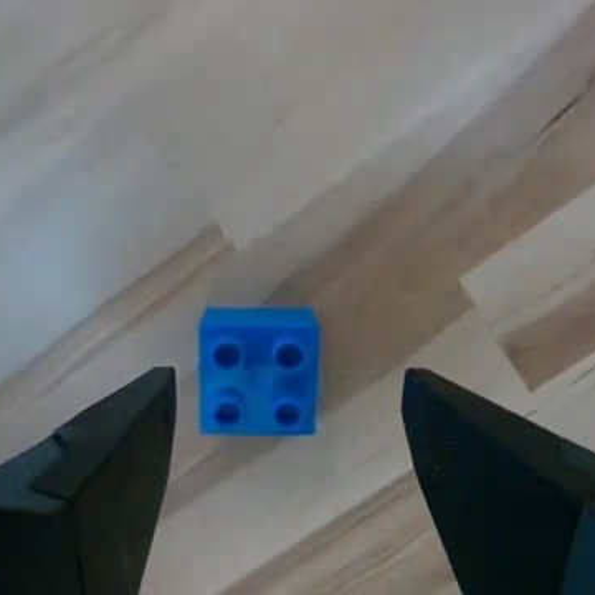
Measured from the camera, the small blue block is 14 centimeters away.
